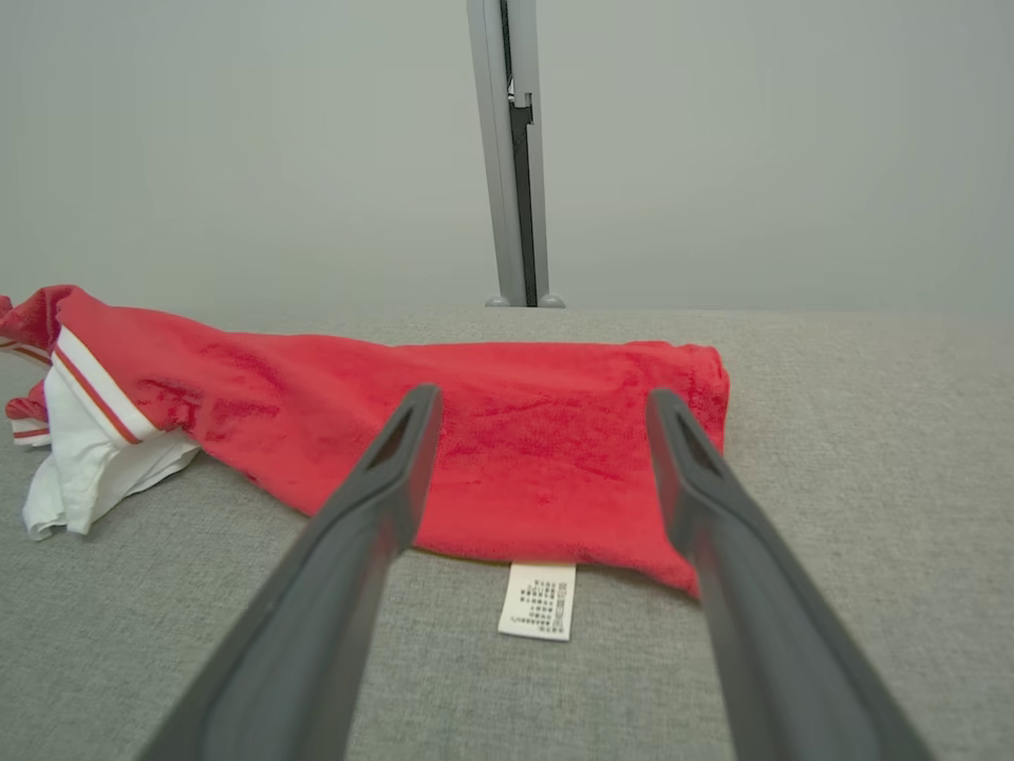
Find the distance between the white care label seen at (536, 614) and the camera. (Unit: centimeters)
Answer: About 18.5 cm.
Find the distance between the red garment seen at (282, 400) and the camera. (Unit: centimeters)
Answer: About 25.9 cm.
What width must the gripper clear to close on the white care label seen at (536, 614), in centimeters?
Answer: Roughly 2.5 cm.
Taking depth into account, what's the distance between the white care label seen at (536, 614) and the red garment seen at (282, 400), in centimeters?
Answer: About 16.6 cm, straight-line.
